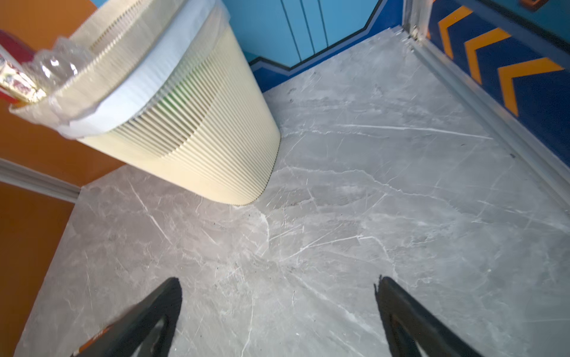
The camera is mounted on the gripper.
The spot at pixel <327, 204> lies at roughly 34.3 cm from the camera.
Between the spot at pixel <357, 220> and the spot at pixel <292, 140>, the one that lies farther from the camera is the spot at pixel <292, 140>.
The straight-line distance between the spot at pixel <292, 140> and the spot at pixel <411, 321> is 38.4 cm.
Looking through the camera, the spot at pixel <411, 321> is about 7.0 cm away.
